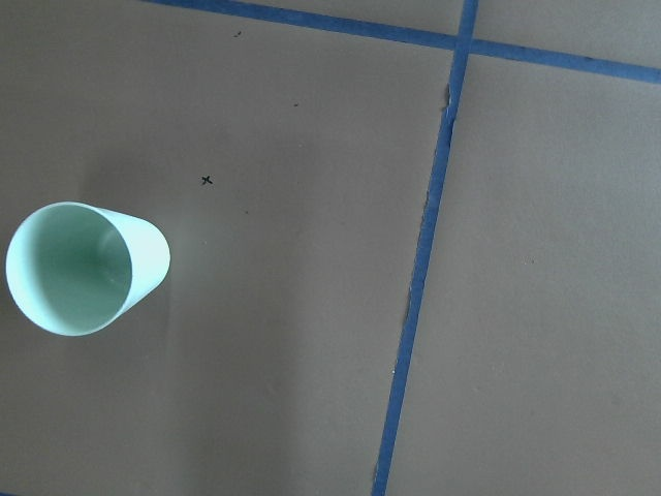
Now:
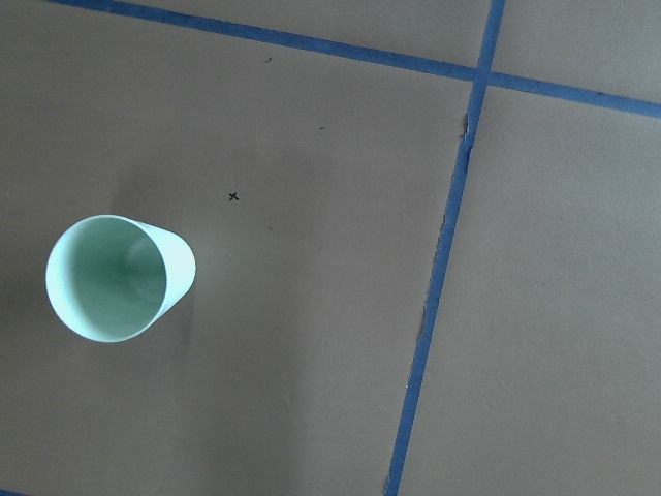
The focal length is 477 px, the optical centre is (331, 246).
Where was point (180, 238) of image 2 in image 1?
[151, 225]
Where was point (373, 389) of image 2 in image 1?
[359, 375]
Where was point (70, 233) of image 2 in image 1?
[30, 221]
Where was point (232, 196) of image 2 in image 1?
[206, 180]
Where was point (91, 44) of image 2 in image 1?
[51, 24]
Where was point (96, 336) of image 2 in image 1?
[61, 329]
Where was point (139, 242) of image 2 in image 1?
[109, 230]
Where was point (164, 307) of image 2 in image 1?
[133, 297]
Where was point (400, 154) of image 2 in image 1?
[379, 130]
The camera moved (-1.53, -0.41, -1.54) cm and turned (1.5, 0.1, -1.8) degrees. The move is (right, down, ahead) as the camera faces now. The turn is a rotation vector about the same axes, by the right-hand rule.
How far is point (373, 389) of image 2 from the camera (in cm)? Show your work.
Match in image 1: (359, 375)
Lens distortion: small
With the camera's turn undone = (359, 375) rotated by (-1.5, -0.1, 1.8) degrees = (354, 389)
Disparity in x = 354 - 373 = -19 px
Pixels from centre = 354 - 331 = 23 px
Depth = (focal length · move right - pixels from centre · move ahead) / disparity = (477 · (-1.53) - 23 · (-1.54)) / (-19) = (-729.81 - (-35.42)) / (-19) = -694.39 / (-19) = 36.5 cm
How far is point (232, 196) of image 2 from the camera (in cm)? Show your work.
Match in image 1: (206, 180)
Lens distortion: small
With the camera's turn undone = (206, 180) rotated by (-1.5, -0.1, 1.8) degrees = (207, 189)
Disparity in x = 207 - 232 = -25 px
Pixels from centre = 207 - 331 = -124 px
Depth = (focal length · move right - pixels from centre · move ahead) / disparity = (477 · (-1.53) - (-124) · (-1.54)) / (-25) = (-729.81 - 190.96) / (-25) = -920.77 / (-25) = 36.8 cm
